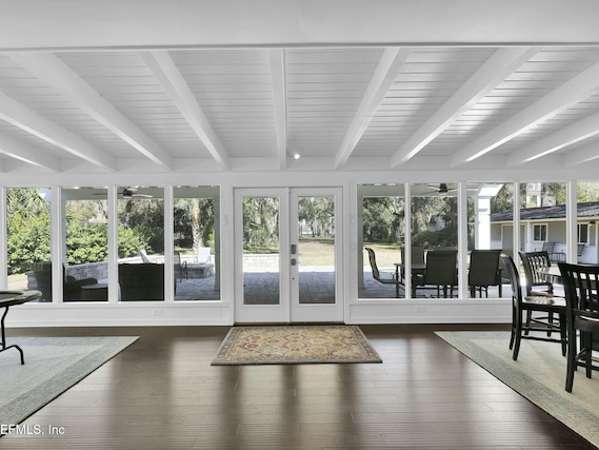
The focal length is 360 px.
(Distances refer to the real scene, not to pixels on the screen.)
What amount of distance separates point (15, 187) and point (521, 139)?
7.13 metres

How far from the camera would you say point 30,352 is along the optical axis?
4077 millimetres

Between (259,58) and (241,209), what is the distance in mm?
3276

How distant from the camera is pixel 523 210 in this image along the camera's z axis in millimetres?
5617

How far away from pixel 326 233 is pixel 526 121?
2.96 m

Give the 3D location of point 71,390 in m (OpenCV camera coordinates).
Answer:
(-2.04, 1.47, 3.11)

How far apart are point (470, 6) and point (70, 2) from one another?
1676mm

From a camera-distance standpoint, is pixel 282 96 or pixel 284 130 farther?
pixel 284 130

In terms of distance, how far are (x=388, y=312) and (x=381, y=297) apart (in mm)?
240

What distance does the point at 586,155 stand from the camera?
4905mm

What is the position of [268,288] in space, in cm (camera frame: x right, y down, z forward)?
(-48, 97, 550)

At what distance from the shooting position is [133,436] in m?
2.41

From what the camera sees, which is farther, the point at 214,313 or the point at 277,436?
the point at 214,313

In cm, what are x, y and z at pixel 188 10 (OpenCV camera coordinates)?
(-48, -93, 152)

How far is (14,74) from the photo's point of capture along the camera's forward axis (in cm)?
245

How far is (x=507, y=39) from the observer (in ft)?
5.69

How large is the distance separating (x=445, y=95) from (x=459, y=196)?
293 cm

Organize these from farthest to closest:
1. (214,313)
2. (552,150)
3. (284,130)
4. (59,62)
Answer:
(214,313) → (552,150) → (284,130) → (59,62)

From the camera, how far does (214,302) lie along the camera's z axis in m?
5.37

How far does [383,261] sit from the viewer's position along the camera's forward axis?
18.4 ft

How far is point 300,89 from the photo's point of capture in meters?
2.88

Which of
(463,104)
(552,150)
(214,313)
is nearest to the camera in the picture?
(463,104)

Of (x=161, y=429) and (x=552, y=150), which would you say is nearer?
(x=161, y=429)
